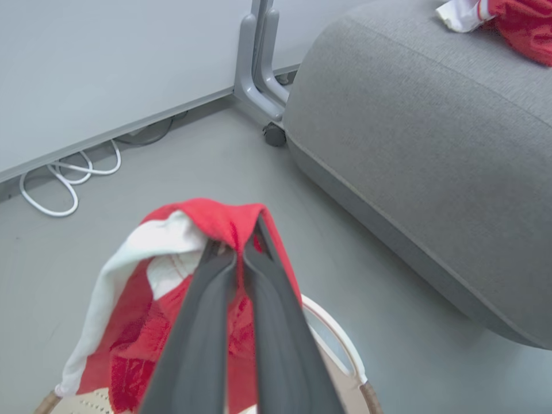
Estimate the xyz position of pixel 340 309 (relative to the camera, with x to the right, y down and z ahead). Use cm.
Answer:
(10.7, 17.3, 49.5)

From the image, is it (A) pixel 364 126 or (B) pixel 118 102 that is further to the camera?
(B) pixel 118 102

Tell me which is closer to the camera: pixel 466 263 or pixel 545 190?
pixel 545 190

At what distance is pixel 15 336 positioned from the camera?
358 millimetres

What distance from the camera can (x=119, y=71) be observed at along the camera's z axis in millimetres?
454

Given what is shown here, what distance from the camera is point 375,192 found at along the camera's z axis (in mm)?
463

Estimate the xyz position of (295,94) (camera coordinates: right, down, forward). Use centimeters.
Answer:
(3.5, -20.4, 50.5)

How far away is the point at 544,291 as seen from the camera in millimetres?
347

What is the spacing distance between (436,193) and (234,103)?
0.585 m

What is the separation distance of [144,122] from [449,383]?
0.716 m

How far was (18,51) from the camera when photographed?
33.0 centimetres

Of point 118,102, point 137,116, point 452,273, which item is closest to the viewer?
point 452,273

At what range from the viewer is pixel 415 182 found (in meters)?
0.406

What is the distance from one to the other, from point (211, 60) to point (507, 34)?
1.621ft

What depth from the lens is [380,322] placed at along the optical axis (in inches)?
19.48

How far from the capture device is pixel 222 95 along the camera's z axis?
2.250 feet

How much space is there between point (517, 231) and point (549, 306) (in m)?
0.100

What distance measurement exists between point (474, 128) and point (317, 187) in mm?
350

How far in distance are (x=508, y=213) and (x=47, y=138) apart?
0.677 meters

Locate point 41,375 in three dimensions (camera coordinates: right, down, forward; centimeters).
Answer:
(-31.4, 22.8, 34.2)

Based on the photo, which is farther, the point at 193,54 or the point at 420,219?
the point at 193,54

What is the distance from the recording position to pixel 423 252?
45.6cm

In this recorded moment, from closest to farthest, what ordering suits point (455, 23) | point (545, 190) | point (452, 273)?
point (545, 190), point (455, 23), point (452, 273)
